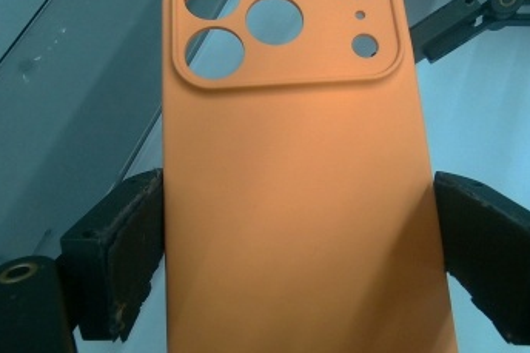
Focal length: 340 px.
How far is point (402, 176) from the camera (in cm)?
8.5
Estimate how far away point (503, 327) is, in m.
0.066
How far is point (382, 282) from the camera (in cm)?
8.2
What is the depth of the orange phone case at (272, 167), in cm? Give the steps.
Actual span ≈ 6.8 cm
Edge pixels: (165, 170), (429, 165)
Span in the image = sqrt((429 - 165)^2 + (170 - 165)^2) = 264 px
Distance = focal length * actual span / span in the image = 340 * 6.8 / 264 = 8.8 cm
